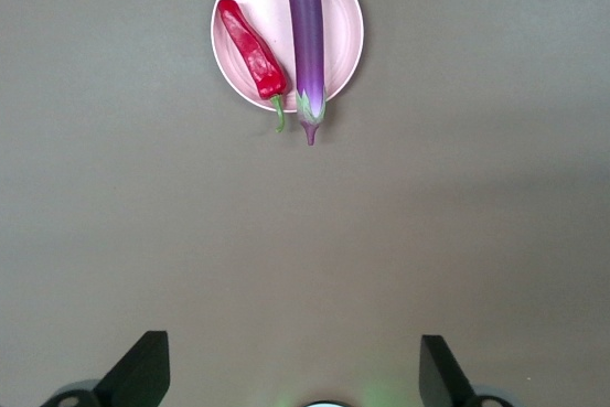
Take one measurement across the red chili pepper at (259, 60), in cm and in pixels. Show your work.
Actual size ~ 3.5 cm
Opposite edges: (248, 67), (272, 54)
Size in the image = sqrt((272 - 248)**2 + (67 - 54)**2) = 27 px
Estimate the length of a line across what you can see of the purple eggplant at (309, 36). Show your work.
Actual size ~ 3.6 cm
Opposite edges: (293, 38), (322, 35)
Size in the image = sqrt((322 - 293)**2 + (38 - 35)**2) = 29 px
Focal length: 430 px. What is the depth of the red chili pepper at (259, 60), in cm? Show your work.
Distance = focal length * actual size / size in the image = 430 * 3.5 / 27 = 55.7 cm
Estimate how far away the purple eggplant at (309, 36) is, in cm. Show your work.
Distance = focal length * actual size / size in the image = 430 * 3.6 / 29 = 53.4 cm
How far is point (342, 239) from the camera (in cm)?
65.1
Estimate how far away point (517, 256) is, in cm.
64.3
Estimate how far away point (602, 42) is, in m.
0.555
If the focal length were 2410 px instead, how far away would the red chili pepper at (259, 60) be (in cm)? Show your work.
Distance = focal length * actual size / size in the image = 2410 * 3.5 / 27 = 312.4 cm
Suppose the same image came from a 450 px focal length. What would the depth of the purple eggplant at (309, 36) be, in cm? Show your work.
Distance = focal length * actual size / size in the image = 450 * 3.6 / 29 = 55.9 cm
